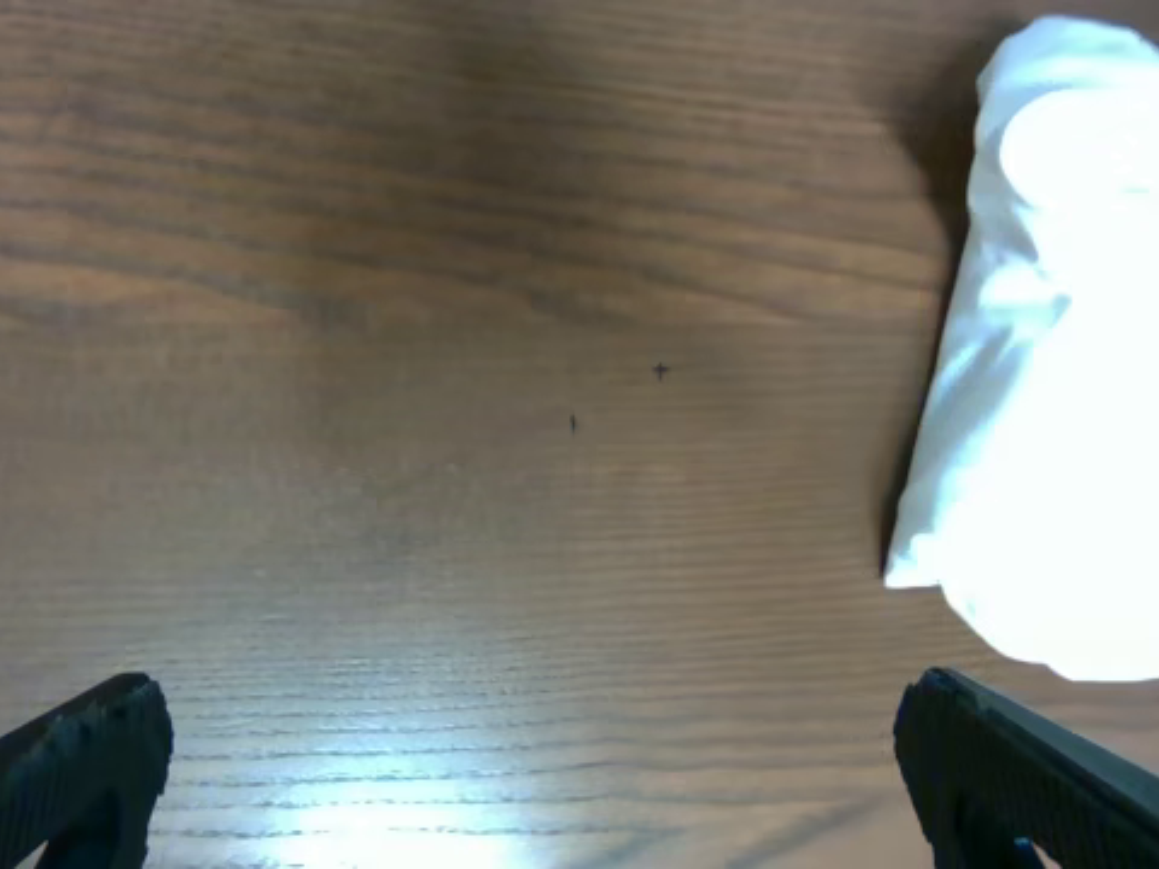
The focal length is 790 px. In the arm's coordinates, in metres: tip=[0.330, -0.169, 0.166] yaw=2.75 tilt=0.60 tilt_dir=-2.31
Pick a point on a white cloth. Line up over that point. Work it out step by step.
White cloth: pixel (1102, 515)
Spot straight below the gripper: (416, 588)
Gap right in the picture ≈ 0.243 m
Gap up in the picture ≈ 0.026 m
Picture right, in the arm's axes = (cos(yaw), sin(yaw)) = (cos(2.75), sin(2.75)) = (-0.924, 0.382)
Picture up, in the arm's axes = (-sin(yaw), cos(yaw)) = (-0.382, -0.924)
Move = gap right * picture right + gap up * picture up = 0.243 * (-0.924, 0.382) + 0.026 * (-0.382, -0.924) = (-0.234, 0.069) m
New position = tip + move = (0.330, -0.169) + (-0.234, 0.069) = (0.096, -0.100) m
Length of the move = sqrt((-0.234)^2 + 0.069^2) = 0.244 m
Lined up already (within 0.02 m)? 0.244 >= 0.02, so no
